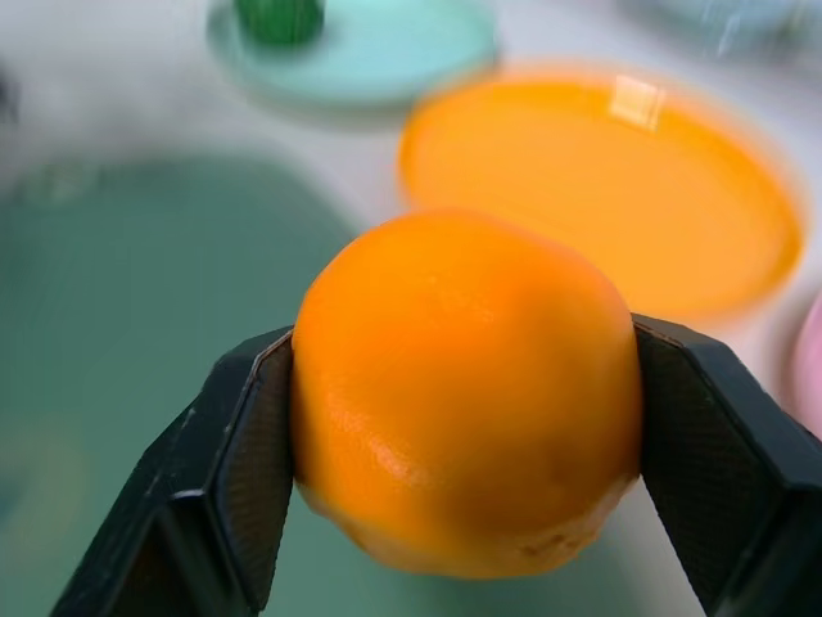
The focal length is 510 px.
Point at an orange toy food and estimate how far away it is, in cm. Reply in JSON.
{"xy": [466, 405], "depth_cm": 7.1}
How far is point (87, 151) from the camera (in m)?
0.269
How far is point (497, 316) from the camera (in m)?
0.075
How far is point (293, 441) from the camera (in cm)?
8.2
